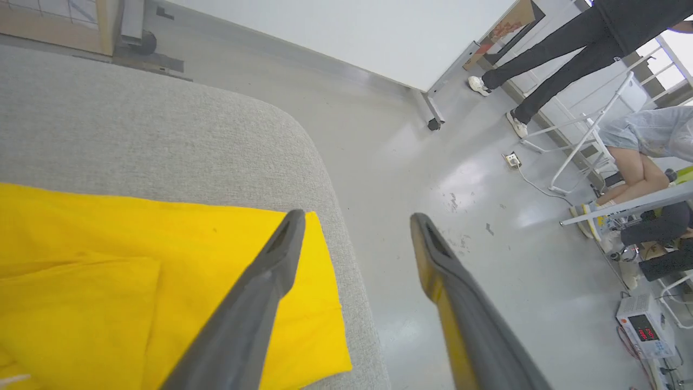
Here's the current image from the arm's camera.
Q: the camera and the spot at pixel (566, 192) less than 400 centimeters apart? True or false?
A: True
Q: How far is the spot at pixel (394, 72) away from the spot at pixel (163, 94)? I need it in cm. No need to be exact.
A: The distance is about 110 centimeters.
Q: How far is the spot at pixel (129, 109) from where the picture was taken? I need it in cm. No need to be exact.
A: 22 centimeters.
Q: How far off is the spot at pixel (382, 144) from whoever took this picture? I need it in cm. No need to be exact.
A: Its depth is about 110 centimeters.
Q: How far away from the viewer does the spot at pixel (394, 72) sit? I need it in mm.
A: 1181 millimeters.
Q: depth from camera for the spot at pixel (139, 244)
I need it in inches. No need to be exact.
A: Maybe 6 inches.
